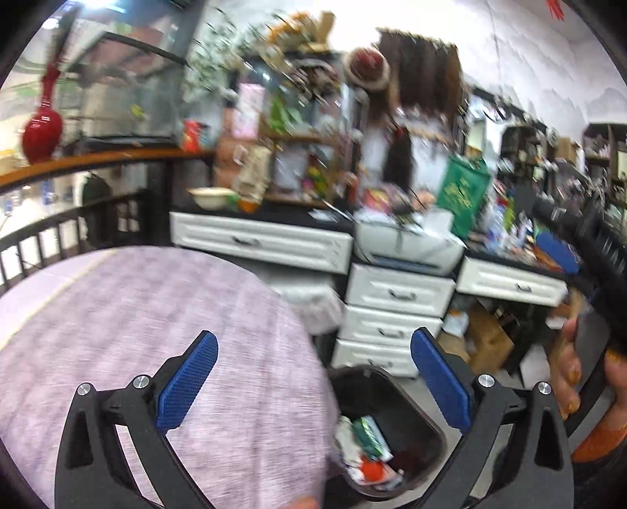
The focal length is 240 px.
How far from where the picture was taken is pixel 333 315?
93.7 cm

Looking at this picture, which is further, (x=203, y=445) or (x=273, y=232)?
(x=273, y=232)

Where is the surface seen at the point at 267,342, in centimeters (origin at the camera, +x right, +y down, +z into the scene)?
(-6.4, 10.7, 31.2)

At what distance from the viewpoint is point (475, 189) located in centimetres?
78.0

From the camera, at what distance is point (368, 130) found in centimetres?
103.3

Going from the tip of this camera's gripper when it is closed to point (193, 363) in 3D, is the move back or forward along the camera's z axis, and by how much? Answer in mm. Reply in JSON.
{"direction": "back", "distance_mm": 47}

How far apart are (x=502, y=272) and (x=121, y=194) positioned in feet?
6.979

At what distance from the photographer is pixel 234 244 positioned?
0.923 metres

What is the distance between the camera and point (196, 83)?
100.2 cm

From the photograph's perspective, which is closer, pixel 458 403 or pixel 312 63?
pixel 458 403

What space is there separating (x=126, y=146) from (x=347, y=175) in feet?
3.247

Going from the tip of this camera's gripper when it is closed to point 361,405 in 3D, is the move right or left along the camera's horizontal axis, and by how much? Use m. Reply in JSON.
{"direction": "right", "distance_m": 0.118}

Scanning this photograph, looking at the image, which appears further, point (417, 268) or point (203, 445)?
point (417, 268)

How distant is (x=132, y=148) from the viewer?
0.664 meters

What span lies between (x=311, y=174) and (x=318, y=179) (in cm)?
4.3

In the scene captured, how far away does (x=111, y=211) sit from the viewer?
3.467 feet

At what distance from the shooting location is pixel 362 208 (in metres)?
1.009

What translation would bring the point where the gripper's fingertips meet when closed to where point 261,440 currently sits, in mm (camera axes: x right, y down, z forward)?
(-49, 131, 45)

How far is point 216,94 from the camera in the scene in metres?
1.073

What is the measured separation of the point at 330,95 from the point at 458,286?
1.050 meters

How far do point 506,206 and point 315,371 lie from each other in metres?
1.345

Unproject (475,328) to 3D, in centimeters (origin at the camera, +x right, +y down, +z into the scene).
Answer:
(86.8, 35.3, 105.0)

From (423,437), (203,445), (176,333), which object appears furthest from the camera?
(423,437)

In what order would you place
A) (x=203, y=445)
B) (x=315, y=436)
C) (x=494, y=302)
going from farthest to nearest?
1. (x=494, y=302)
2. (x=315, y=436)
3. (x=203, y=445)

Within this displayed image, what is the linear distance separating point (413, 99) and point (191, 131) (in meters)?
1.102

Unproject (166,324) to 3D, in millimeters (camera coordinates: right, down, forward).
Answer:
(-221, 92, 303)

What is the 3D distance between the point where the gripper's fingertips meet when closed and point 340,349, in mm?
952
